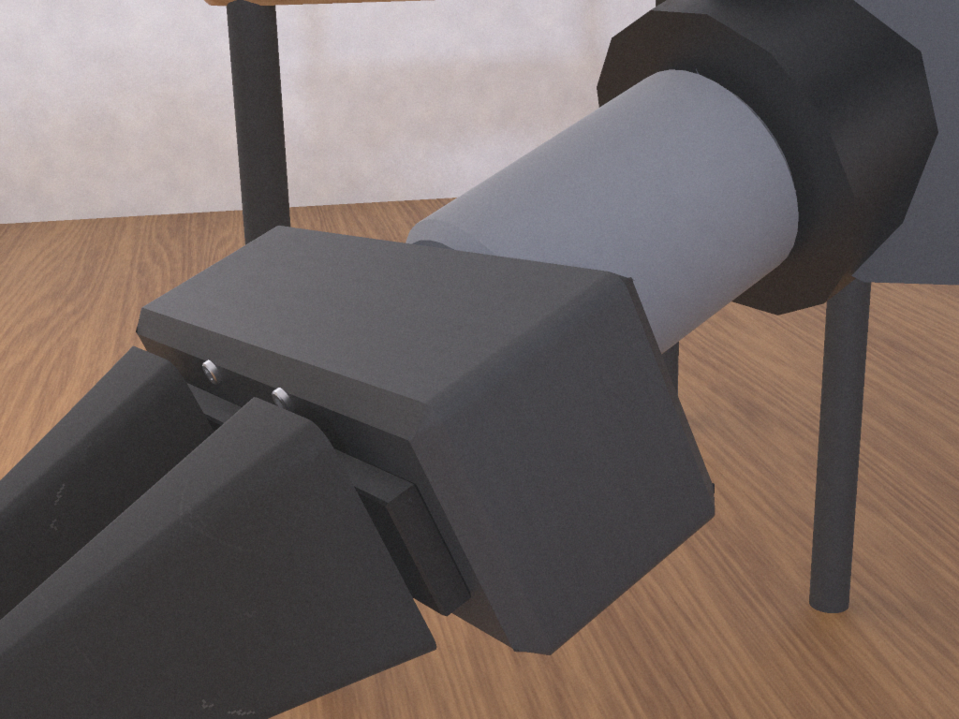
The distance between the lens and pixel (374, 580) is 21 cm.
Between pixel (228, 246) and pixel (656, 111), the object deeper in the scene is pixel (228, 246).
From where the picture was taken, pixel (198, 198) is about 241 cm away.
